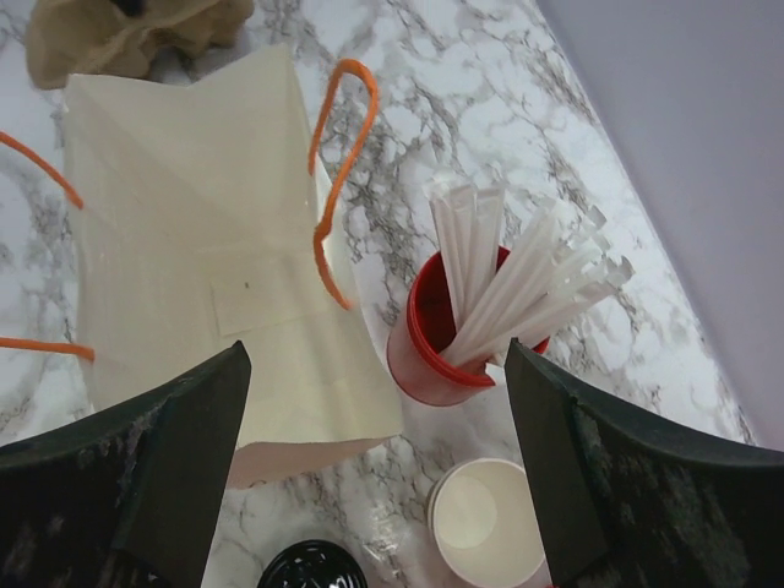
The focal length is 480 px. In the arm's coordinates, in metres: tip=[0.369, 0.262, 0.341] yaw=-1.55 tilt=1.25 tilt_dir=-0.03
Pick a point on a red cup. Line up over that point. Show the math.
Red cup: pixel (431, 324)
Going straight down, the gripper lands at: (337, 443)
Error right in the image ~ 0.087 m
Error up in the image ~ 0.111 m
Image right, in the arm's axes = (cos(yaw), sin(yaw)) = (cos(-1.55), sin(-1.55)) = (0.021, -1.000)
Image up, in the arm's axes = (-sin(yaw), cos(yaw)) = (1.000, 0.021)
Move = error right * image right + error up * image up = 0.087 * (0.021, -1.000) + 0.111 * (1.000, 0.021) = (0.113, -0.085) m
Goal = tip + move = (0.369, 0.262) + (0.113, -0.085) = (0.482, 0.177) m
Distance to move = sqrt(0.113**2 + (-0.085)**2) = 0.141 m
Lined up already (within 0.02 m)? 0.141 >= 0.02, so no
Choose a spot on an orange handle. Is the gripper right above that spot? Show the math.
Orange handle: pixel (82, 354)
Going straight down, the gripper lands at: (337, 443)
Error right in the image ~ -0.116 m
Error up in the image ~ 0.014 m
Image right, in the arm's axes = (cos(yaw), sin(yaw)) = (cos(-1.55), sin(-1.55)) = (0.021, -1.000)
Image up, in the arm's axes = (-sin(yaw), cos(yaw)) = (1.000, 0.021)
Move = error right * image right + error up * image up = -0.116 * (0.021, -1.000) + 0.014 * (1.000, 0.021) = (0.012, 0.116) m
Goal = tip + move = (0.369, 0.262) + (0.012, 0.116) = (0.381, 0.378) m
Distance to move = sqrt(0.012**2 + 0.116**2) = 0.117 m
Lined up (within 0.02 m)? 0.117 >= 0.02, so no
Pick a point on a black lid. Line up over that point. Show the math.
Black lid: pixel (309, 564)
Going straight down, the gripper lands at: (337, 443)
Error right in the image ~ -0.021 m
Error up in the image ~ -0.096 m
Image right, in the arm's axes = (cos(yaw), sin(yaw)) = (cos(-1.55), sin(-1.55)) = (0.021, -1.000)
Image up, in the arm's axes = (-sin(yaw), cos(yaw)) = (1.000, 0.021)
Move = error right * image right + error up * image up = -0.021 * (0.021, -1.000) + (-0.096) * (1.000, 0.021) = (-0.096, 0.019) m
Goal = tip + move = (0.369, 0.262) + (-0.096, 0.019) = (0.273, 0.281) m
Distance to move = sqrt((-0.096)**2 + 0.019**2) = 0.098 m
Lined up already (within 0.02 m)? 0.098 >= 0.02, so no
